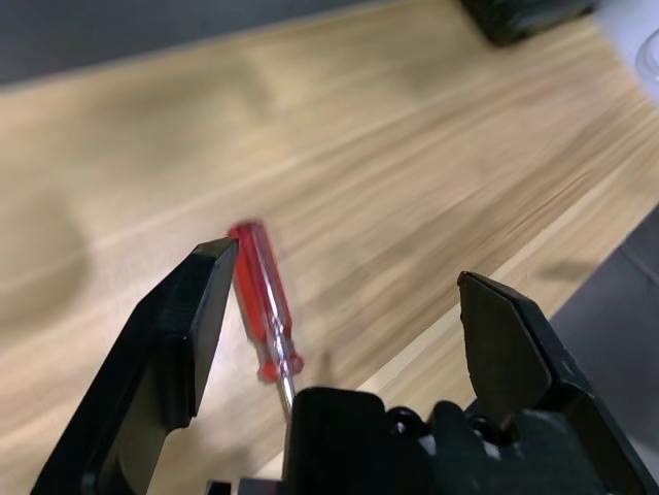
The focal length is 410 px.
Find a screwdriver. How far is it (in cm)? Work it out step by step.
Pixel: (257, 283)
Edge pixels: (245, 323), (289, 311)
Apparent size = √((289 − 245)² + (323 − 311)²) = 46 px
True size ≈ 2.5 cm
Depth = focal length × true size ÷ apparent size = 410 × 2.5 ÷ 46 = 22.3 cm
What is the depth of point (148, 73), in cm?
25.7
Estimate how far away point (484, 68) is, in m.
0.362
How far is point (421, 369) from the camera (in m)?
0.245
